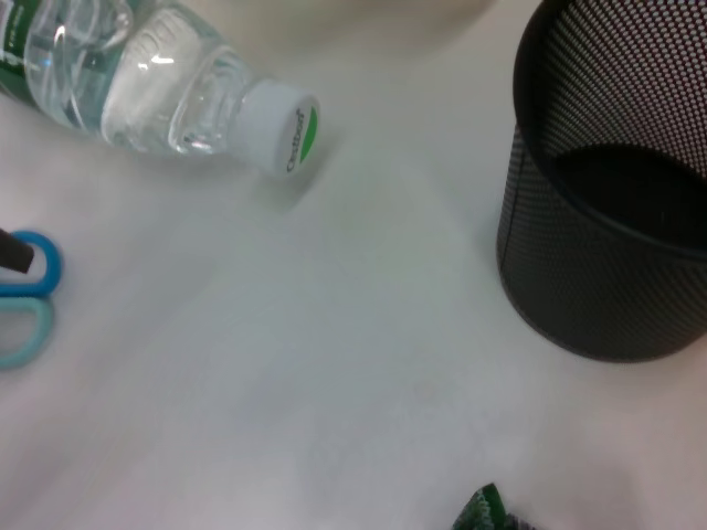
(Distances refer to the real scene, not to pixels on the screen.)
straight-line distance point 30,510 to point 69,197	4.7 inches
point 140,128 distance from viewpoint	9.5 inches
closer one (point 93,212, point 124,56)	Point 124,56
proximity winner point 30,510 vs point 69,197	Point 30,510
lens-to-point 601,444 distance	8.4 inches
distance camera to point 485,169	9.9 inches
